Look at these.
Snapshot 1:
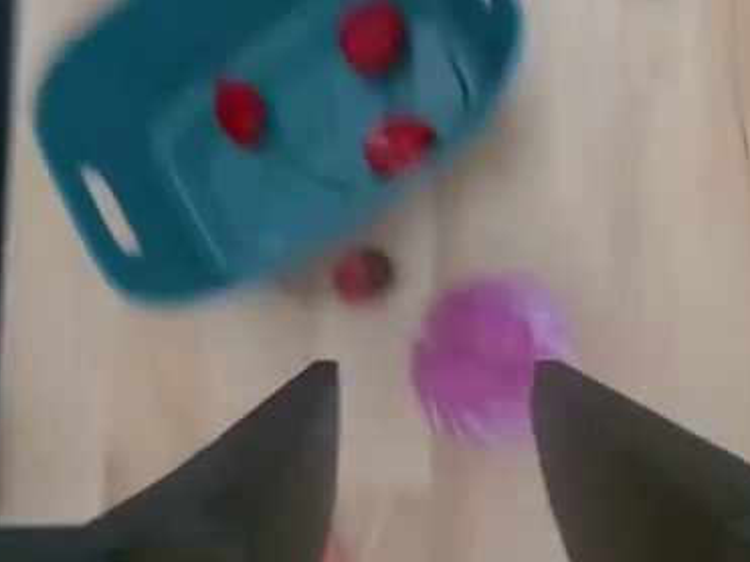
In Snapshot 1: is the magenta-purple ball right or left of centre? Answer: right
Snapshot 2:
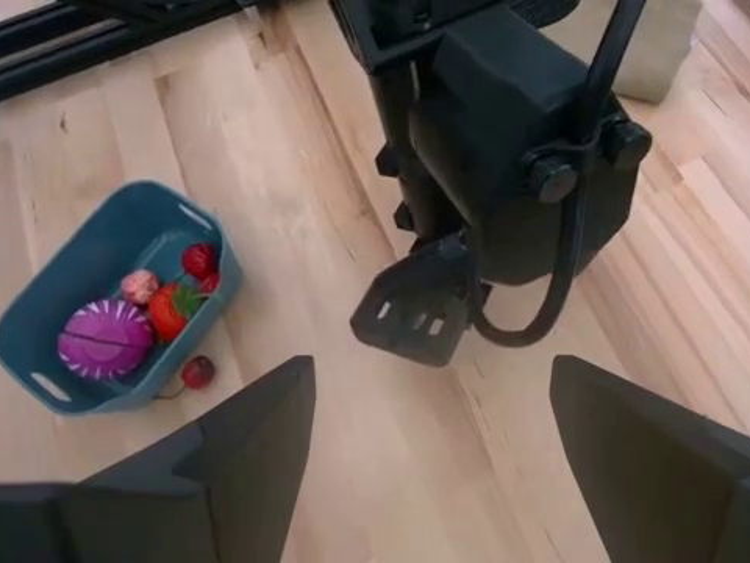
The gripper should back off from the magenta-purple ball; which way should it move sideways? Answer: right
